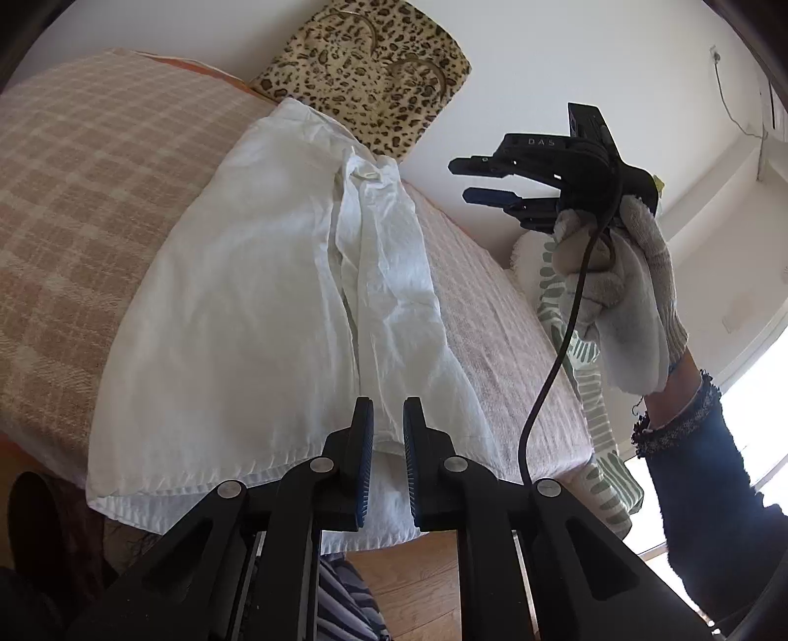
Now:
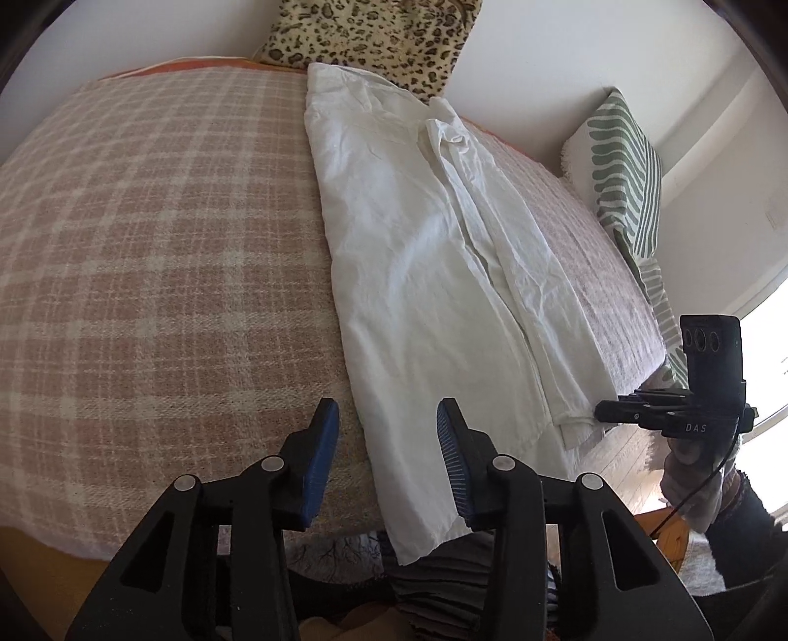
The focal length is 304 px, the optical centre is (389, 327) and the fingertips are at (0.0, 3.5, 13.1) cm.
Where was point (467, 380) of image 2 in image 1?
[256, 352]
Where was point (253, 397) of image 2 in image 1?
[62, 283]
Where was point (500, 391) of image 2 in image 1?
[292, 379]
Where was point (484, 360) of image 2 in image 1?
[286, 340]
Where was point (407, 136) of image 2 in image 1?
[328, 166]
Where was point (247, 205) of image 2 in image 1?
[156, 168]
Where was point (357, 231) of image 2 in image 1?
[216, 198]
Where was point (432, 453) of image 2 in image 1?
[176, 398]
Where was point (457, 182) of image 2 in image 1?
[350, 200]
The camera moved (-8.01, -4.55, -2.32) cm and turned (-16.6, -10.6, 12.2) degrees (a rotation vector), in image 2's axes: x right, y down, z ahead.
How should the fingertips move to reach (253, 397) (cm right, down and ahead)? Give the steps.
Match in image 1: (62, 283)
Lens distortion: large, but it mostly cancels out here
With the camera's turn undone = (62, 283) rotated by (16.6, 10.6, -12.2) degrees = (142, 262)
Disparity in y = 262 - 397 = -135 px
Pixels from centre = 262 - 327 = -65 px
Depth = (focal length × move down - pixels from centre × move ahead) / disparity = (304 × (-4.55) - (-65) × (-2.32)) / (-135) = (-1383.2 - 150.8) / (-135) = -1534 / (-135) = 11.4 cm
Right of the camera ≈ -5.6 cm
Down from the camera ≈ 2.9 cm
From the fingertips = (right, down, depth) - fingertips = (-5.6, 2.9, 11.4) - (0.0, 3.5, 13.1) = (-5.6, -0.6, -1.7) cm
Between the fingers? no
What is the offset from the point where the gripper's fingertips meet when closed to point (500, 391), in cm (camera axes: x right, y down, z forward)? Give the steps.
Match in image 1: (292, 379)
Lens distortion: small
With the camera's turn undone = (292, 379) rotated by (16.6, 10.6, -12.2) degrees = (355, 303)
Disparity in x = 355 - 500 = -145 px
Pixels from centre = 355 - 389 = -34 px
Depth = (focal length × move right - pixels from centre × move ahead) / disparity = (304 × (-8.01) - (-34) × (-2.32)) / (-145) = (-2435.04 - 78.88) / (-145) = -2513.92 / (-145) = 17.3 cm
Right of the camera ≈ 6.8 cm
Down from the camera ≈ 3.9 cm
From the fingertips = (right, down, depth) - fingertips = (6.8, 3.9, 17.3) - (0.0, 3.5, 13.1) = (6.8, 0.4, 4.2) cm
Between the fingers? no
